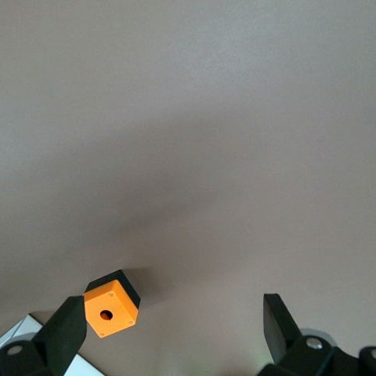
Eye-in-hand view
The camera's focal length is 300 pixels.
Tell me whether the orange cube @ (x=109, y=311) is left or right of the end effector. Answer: Left, I think.
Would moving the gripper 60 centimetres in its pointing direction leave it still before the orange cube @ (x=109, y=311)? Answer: no
